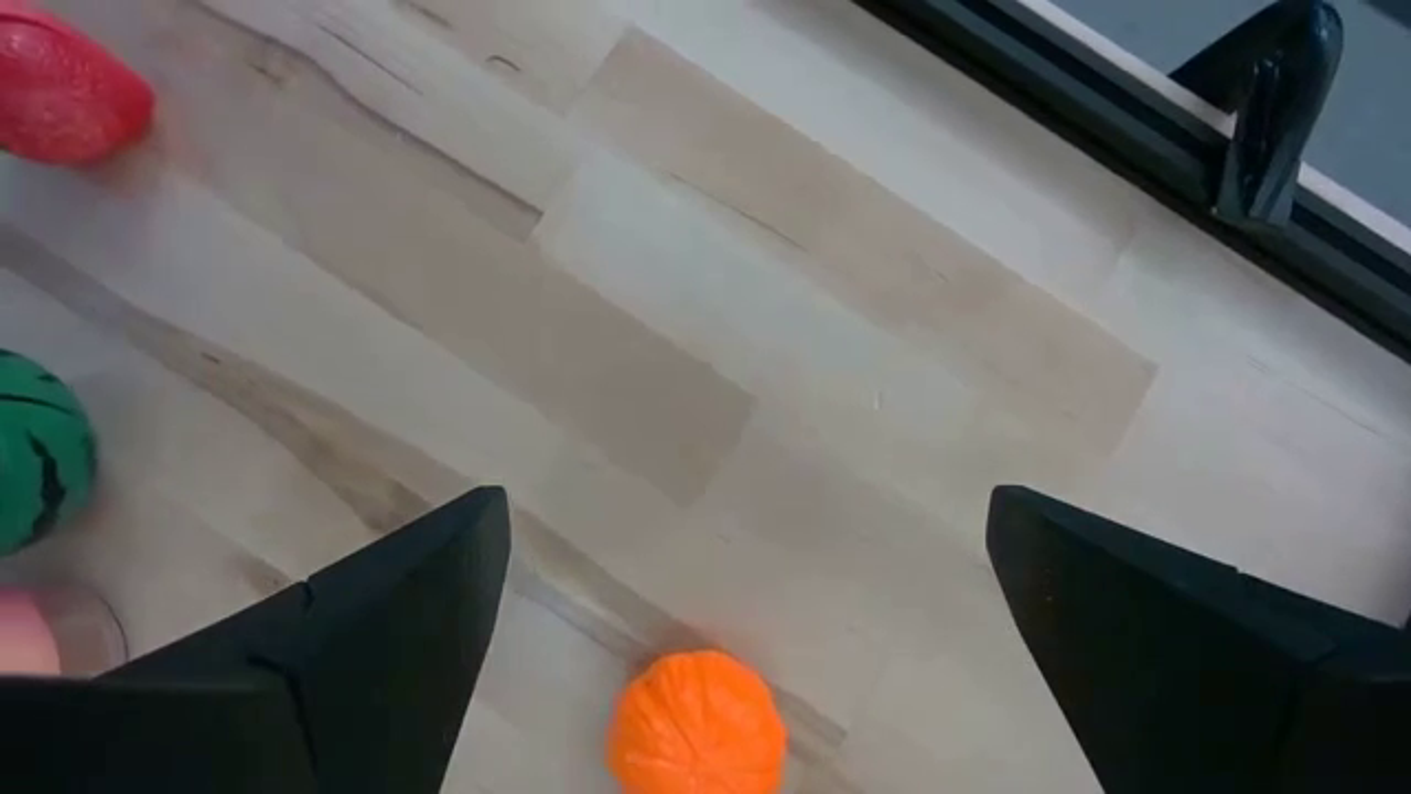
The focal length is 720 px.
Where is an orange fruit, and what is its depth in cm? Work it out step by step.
Position in the image: (699, 722)
Opposite edges: (609, 721), (781, 721)
Size in pixels = 781 − 609 = 172 px
Physical size ≈ 5.0 cm
Depth = focal length × physical size / size in pixels = 720 × 5.0 / 172 = 20.9 cm
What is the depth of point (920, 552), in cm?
24.1
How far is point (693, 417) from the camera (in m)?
0.241
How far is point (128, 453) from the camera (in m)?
0.231
